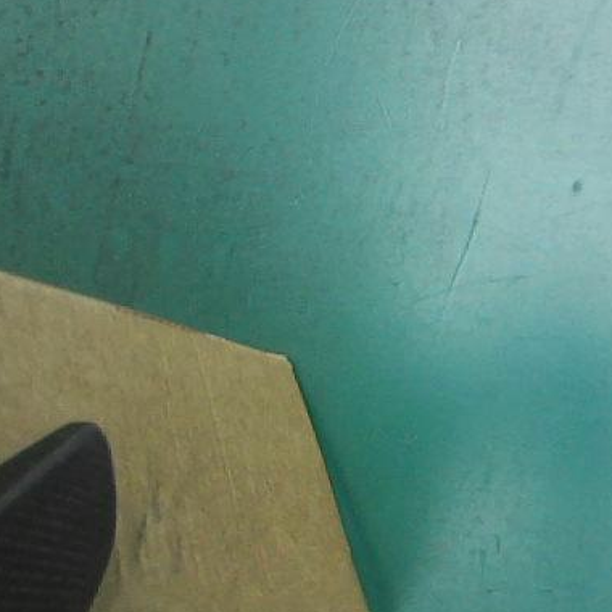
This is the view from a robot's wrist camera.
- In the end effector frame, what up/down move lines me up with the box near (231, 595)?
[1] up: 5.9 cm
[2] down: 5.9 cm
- 2
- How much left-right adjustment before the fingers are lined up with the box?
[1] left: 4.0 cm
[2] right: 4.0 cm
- 1
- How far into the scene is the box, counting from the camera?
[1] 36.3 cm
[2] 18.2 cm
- 2
